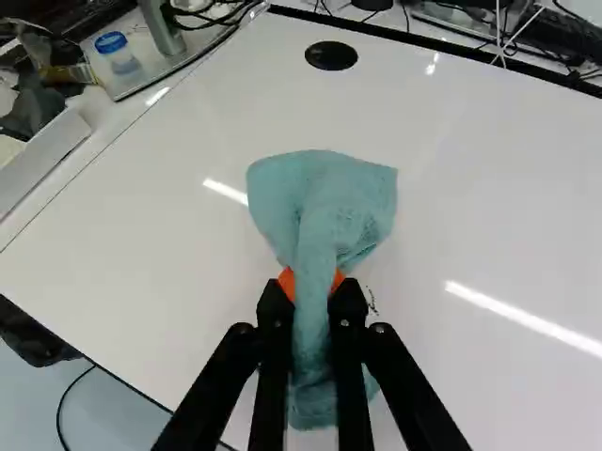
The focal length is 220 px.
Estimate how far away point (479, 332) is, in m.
0.19
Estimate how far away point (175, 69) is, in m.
0.43
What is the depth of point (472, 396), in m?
0.17
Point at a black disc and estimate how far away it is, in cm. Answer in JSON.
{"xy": [331, 55], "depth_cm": 37.2}
